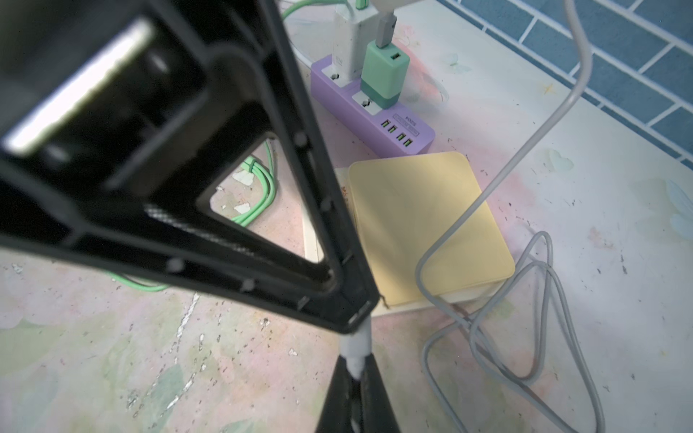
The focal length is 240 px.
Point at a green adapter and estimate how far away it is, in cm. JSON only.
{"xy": [386, 62], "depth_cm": 23.2}
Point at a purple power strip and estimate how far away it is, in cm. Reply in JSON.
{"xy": [364, 123], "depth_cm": 27.2}
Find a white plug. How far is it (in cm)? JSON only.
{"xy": [354, 23], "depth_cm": 22.6}
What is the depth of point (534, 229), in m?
0.271
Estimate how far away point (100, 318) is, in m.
0.186
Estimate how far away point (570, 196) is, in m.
0.299
